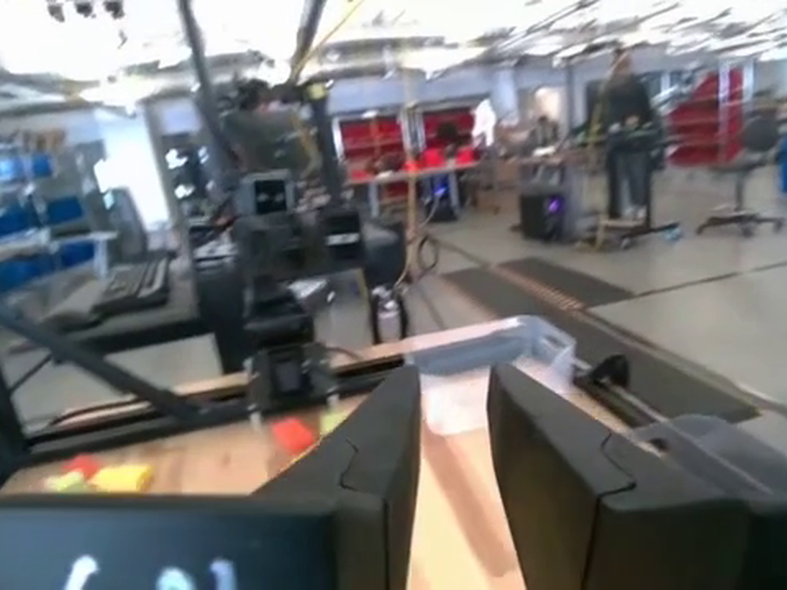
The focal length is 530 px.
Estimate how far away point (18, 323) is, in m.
0.644
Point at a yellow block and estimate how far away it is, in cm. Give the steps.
Location: (127, 477)
Edges: (92, 479), (150, 479)
Size in pixels = 150 - 92 = 58 px
True size: about 6.5 cm
Distance from the camera = focal length * true size / size in pixels = 530 * 6.5 / 58 = 59.4 cm
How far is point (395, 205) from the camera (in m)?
5.428
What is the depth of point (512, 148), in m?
5.348
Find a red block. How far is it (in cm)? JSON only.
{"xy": [294, 435], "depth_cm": 66.4}
